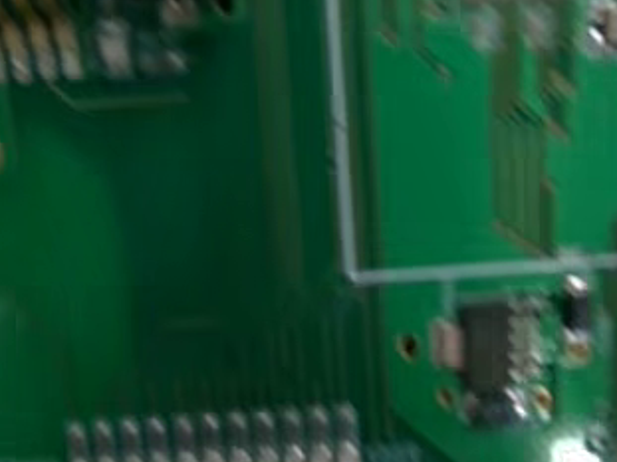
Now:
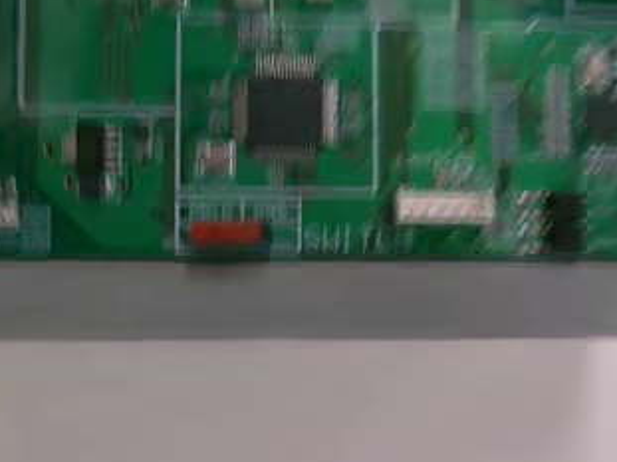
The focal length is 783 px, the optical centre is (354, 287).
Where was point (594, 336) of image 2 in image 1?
out of view
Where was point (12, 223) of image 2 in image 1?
out of view
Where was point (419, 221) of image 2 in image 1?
out of view
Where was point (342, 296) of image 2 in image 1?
out of view
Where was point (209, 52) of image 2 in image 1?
out of view
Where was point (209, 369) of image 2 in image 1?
out of view
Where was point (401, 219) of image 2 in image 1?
out of view
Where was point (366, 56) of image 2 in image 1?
out of view
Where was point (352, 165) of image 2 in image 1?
out of view
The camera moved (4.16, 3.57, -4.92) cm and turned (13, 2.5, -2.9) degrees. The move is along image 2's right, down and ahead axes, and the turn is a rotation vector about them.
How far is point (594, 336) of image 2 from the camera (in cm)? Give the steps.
In image 1: out of view, so can't triangulate
Depth by eye ≈ 10.9 cm
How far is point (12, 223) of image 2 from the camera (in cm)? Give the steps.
In image 1: out of view, so can't triangulate
Depth by eye ≈ 10.4 cm
